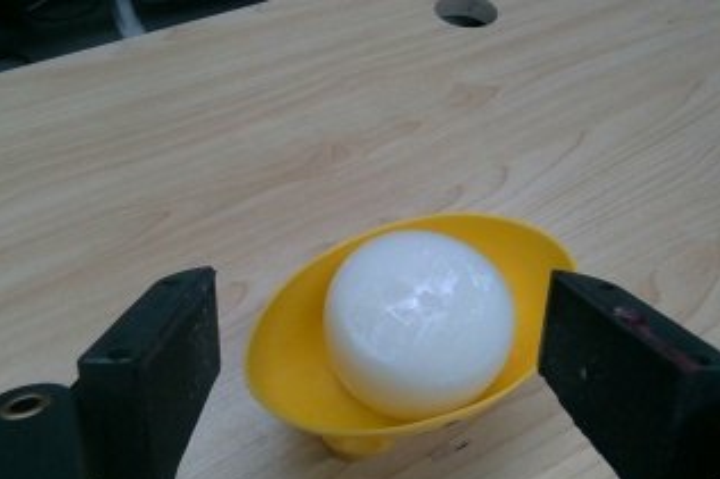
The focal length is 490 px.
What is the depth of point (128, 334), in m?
0.073
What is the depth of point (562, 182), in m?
0.285
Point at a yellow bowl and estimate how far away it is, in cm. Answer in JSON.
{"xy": [294, 364], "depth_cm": 17.9}
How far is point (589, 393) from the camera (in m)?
0.085
